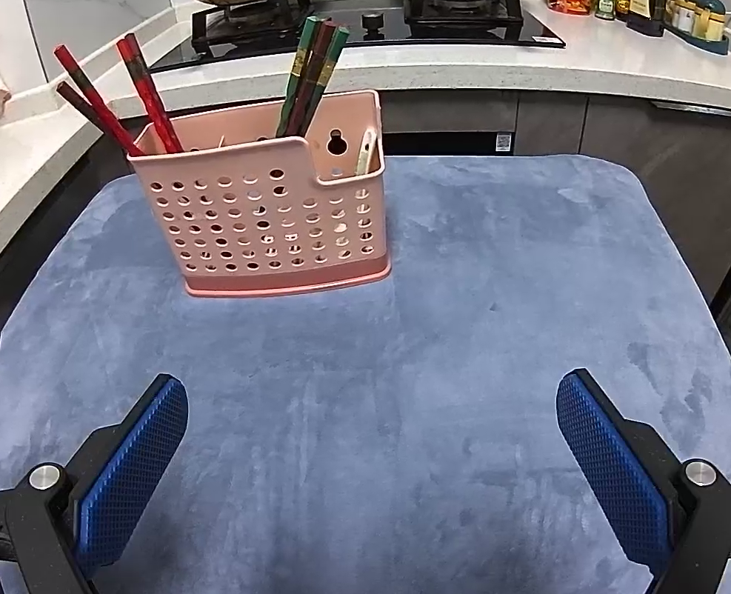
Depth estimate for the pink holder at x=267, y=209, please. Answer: Somewhere near 12.8 in.
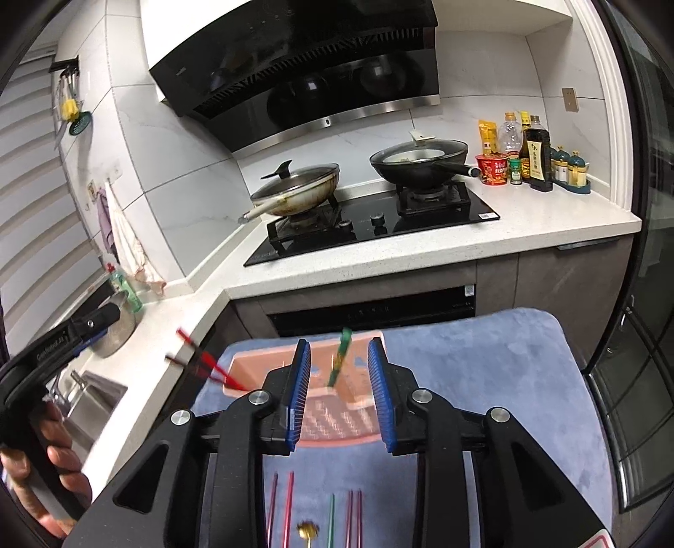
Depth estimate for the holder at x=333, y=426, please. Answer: Somewhere near 11.0 in.
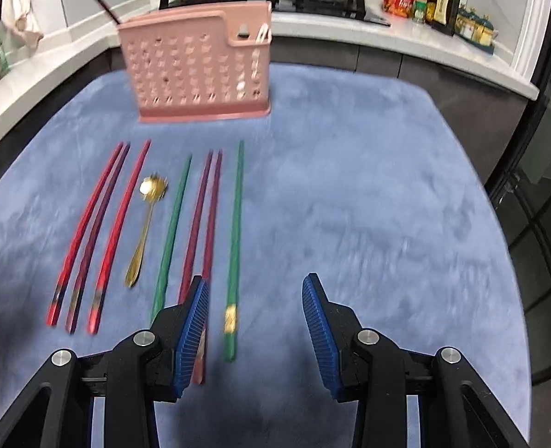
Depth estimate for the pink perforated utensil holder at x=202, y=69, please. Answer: Somewhere near 11.6 in.
